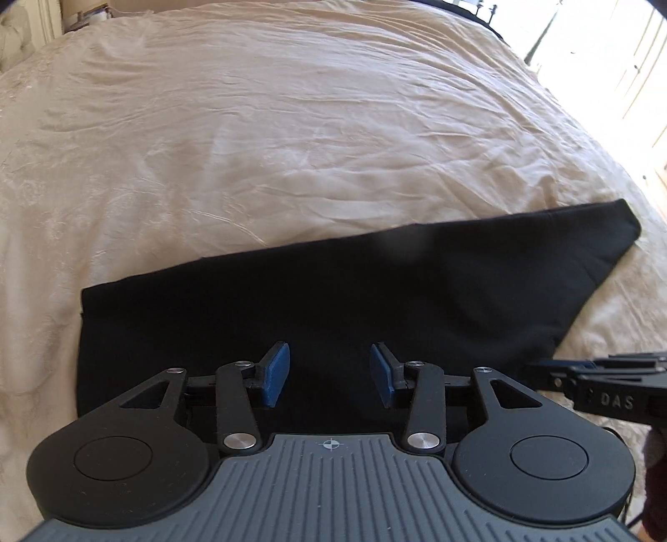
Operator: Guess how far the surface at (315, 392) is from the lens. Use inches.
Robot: 7.7
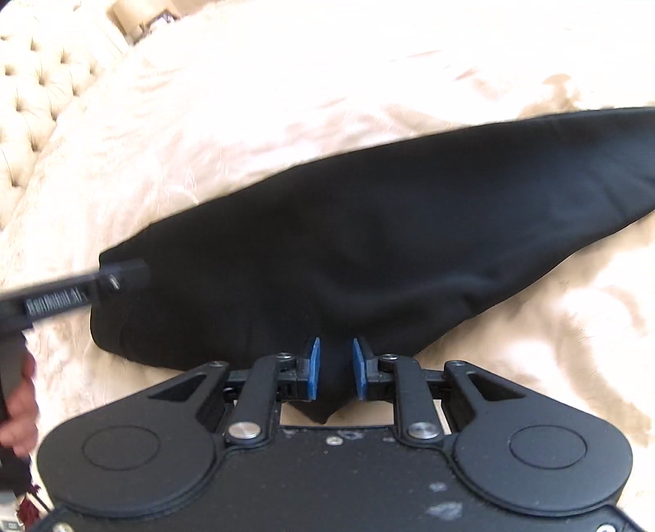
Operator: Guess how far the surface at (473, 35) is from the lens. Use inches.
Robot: 11.1
